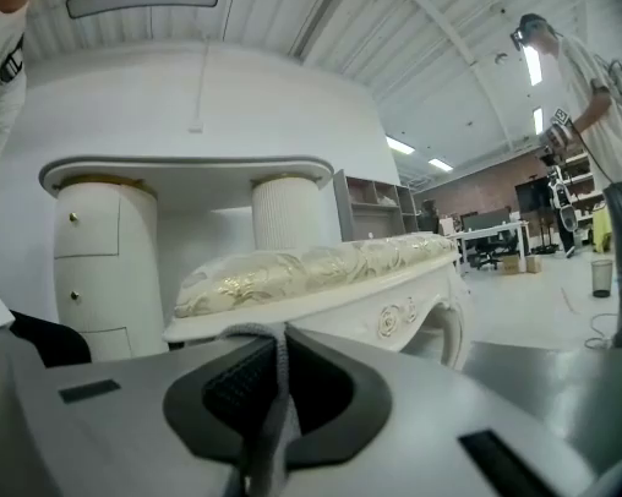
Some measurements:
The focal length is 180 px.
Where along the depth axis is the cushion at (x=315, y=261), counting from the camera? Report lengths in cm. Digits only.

12.5

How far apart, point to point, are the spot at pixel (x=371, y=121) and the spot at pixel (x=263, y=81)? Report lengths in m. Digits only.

1.267

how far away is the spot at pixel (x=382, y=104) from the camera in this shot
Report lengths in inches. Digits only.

94.3

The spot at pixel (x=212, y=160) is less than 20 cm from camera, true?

no

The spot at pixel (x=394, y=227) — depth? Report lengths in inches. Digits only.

64.5

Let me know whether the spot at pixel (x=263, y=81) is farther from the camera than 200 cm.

no

